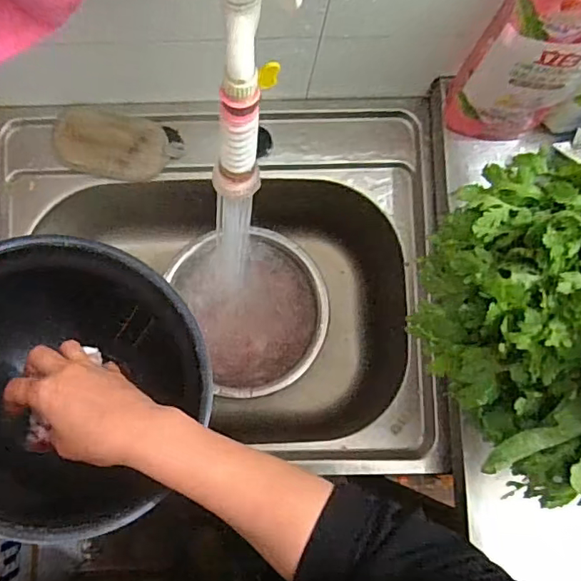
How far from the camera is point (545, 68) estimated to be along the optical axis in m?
0.51

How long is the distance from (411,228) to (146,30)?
35.9 centimetres

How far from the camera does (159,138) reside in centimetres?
59.7

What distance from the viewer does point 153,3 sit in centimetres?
56.5

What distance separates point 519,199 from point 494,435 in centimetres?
18.4

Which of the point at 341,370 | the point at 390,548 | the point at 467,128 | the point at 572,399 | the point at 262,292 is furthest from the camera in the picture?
the point at 341,370

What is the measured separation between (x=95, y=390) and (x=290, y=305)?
353mm

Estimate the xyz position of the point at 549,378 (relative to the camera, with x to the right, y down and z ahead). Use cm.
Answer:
(17.8, 6.5, 39.5)

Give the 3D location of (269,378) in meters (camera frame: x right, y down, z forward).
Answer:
(-0.030, 0.113, 0.651)

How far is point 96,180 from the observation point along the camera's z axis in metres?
0.61

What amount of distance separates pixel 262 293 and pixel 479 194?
301mm

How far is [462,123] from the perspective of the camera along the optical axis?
59.6cm

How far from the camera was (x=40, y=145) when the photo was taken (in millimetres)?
598

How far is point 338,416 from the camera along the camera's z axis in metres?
0.75

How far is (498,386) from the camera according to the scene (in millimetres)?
436

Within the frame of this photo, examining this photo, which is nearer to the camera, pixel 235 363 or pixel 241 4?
pixel 241 4

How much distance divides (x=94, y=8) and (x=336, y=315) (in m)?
0.46

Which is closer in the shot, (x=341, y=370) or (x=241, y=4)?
(x=241, y=4)

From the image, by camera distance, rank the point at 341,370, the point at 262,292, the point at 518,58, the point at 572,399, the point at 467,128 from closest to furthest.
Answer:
the point at 572,399 < the point at 518,58 < the point at 467,128 < the point at 262,292 < the point at 341,370

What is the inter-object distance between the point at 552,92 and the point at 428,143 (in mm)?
136

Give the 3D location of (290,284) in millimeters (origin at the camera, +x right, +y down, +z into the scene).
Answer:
(-5, -3, 686)

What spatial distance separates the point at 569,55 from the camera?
48.8cm

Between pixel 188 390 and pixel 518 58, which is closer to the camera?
pixel 188 390
